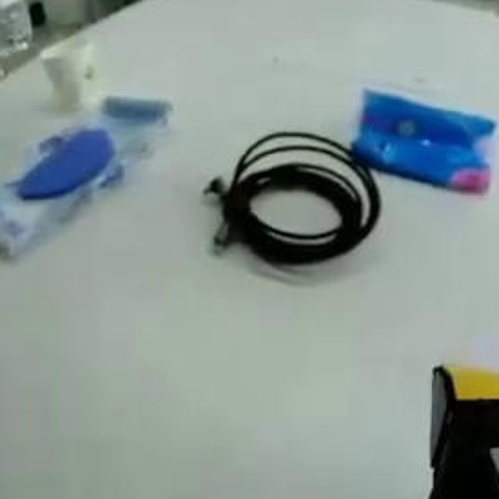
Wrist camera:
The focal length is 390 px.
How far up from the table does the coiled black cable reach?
17 mm.
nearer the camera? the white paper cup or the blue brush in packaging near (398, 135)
The blue brush in packaging.
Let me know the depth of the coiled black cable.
278 mm.
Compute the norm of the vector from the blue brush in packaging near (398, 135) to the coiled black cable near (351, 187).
81 mm.
